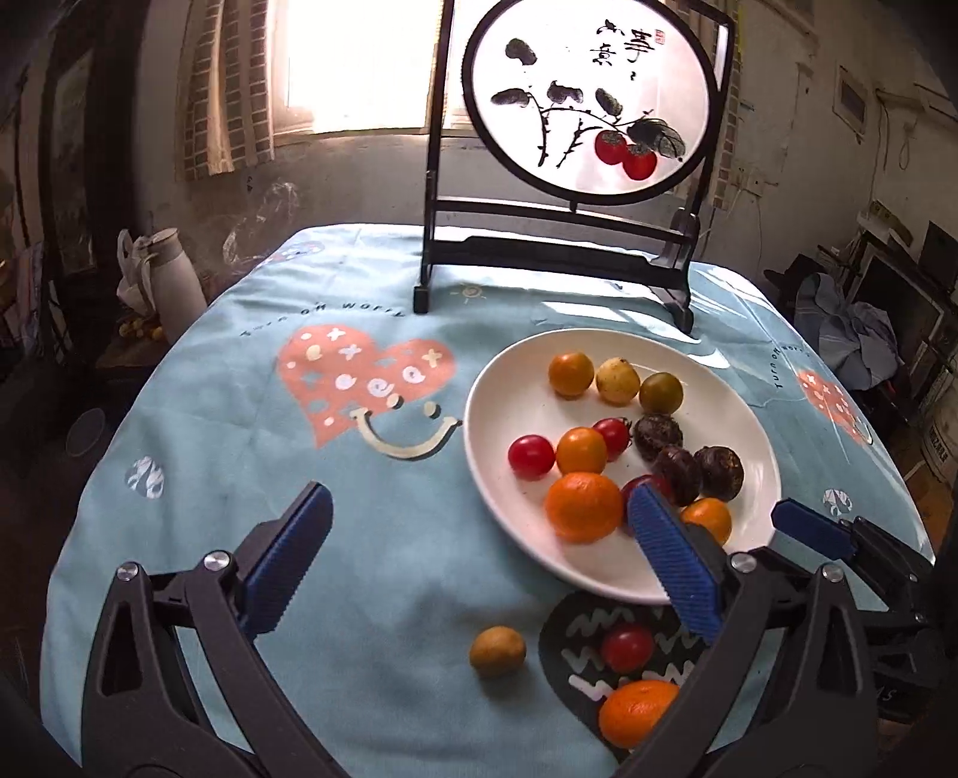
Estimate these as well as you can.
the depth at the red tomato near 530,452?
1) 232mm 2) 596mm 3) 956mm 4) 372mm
1
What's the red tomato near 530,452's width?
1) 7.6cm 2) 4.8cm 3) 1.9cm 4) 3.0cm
4
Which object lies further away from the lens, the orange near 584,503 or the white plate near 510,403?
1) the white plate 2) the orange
1
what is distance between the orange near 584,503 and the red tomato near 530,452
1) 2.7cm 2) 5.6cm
2
